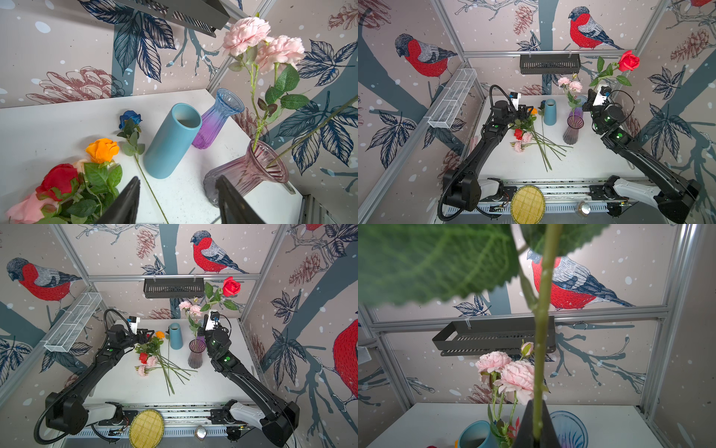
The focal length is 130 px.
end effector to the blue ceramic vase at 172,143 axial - 0.147 metres
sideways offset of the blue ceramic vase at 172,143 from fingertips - 0.010 metres to the left
